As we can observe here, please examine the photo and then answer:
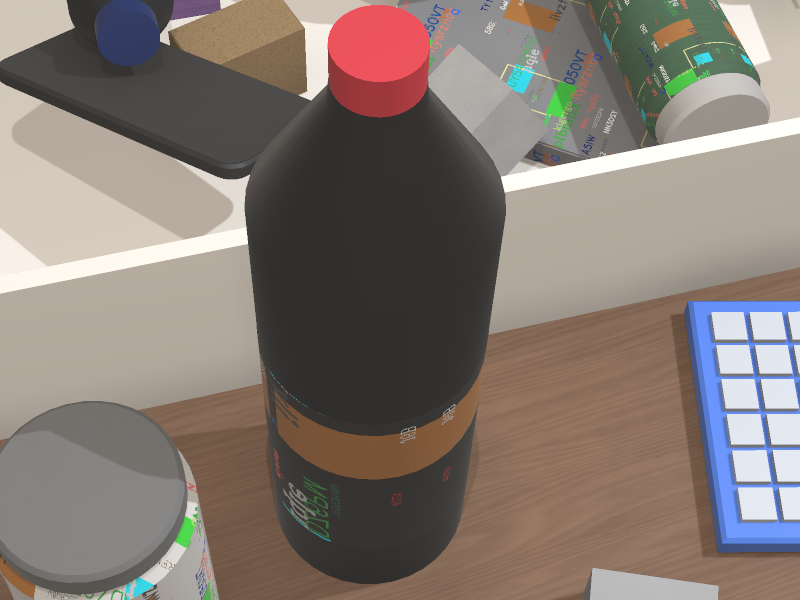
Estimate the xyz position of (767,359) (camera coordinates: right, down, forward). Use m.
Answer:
(0.178, 0.029, 0.727)

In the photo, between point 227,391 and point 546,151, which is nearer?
point 227,391

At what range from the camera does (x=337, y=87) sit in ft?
1.450

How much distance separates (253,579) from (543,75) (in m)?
0.319

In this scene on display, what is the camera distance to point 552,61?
82.2cm

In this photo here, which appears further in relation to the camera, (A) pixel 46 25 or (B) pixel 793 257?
(A) pixel 46 25

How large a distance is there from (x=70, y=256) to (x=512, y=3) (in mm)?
284

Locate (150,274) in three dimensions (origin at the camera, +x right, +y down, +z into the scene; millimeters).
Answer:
(-105, -11, 631)

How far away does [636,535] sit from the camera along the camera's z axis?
694mm

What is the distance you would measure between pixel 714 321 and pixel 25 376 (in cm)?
32.9

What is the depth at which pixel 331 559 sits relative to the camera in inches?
26.07

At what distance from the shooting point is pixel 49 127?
809mm

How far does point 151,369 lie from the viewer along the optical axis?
694mm

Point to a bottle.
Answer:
[373, 304]

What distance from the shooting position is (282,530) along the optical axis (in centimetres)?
68.9

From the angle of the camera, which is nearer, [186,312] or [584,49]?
[186,312]

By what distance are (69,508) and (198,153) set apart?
0.202m

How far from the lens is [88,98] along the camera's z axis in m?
0.718
